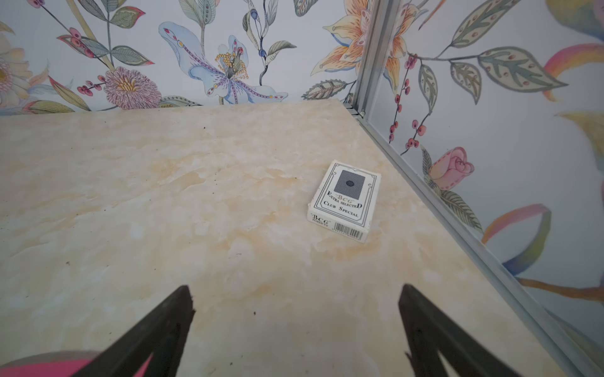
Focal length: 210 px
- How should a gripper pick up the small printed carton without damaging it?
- Grip it gently by its opposite sides so the thin cardboard isn't crushed.
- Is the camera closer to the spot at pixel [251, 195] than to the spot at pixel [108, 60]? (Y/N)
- Y
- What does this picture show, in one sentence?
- A gripper's view of a small white card box on a beige surface bordered by floral-patterned panels.
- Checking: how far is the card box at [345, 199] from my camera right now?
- ~23.8 centimeters
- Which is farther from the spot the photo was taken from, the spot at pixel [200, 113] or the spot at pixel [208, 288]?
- the spot at pixel [200, 113]
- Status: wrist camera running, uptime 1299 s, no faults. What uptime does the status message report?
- 1299 s
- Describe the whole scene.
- A white box with black lettering, which looks like a pack of playing cards, lies on a beige, marbled surface. White panels painted with colourful flowers and leaves stand behind it and to the right. Two dark, blurry gripper fingers show at the bottom, with part of a pink object in the lower left corner.
